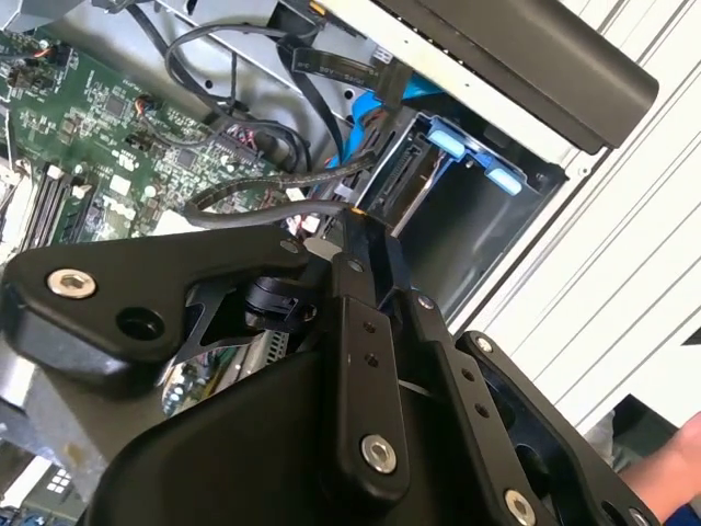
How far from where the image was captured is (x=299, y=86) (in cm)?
22.3

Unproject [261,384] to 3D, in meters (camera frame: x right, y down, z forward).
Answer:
(-0.016, 0.022, 0.077)

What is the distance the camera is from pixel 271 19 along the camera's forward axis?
0.219 m

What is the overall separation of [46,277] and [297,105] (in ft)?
0.914

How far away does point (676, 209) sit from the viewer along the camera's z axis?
35.0 centimetres

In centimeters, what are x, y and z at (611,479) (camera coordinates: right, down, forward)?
(5.4, 4.5, 8.9)

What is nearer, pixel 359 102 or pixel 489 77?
pixel 489 77

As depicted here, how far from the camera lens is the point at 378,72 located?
5.72 inches

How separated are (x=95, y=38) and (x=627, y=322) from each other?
0.492 meters

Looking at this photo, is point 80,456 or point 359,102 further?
point 359,102

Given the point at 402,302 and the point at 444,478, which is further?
the point at 402,302

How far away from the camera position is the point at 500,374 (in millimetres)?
110

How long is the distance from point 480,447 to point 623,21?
1.126 feet

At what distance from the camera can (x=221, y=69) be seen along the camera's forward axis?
0.311 meters

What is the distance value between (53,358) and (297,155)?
27.5cm

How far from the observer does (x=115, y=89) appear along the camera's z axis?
1.003 ft

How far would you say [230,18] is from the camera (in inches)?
8.62
